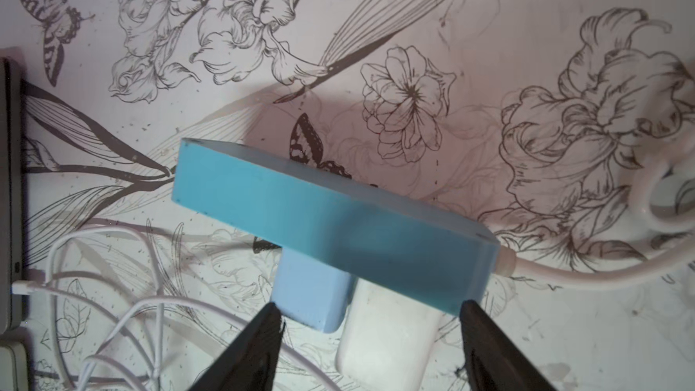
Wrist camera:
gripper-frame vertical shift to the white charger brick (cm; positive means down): 4.9
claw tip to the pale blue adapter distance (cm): 6.0
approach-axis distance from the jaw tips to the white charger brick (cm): 2.0
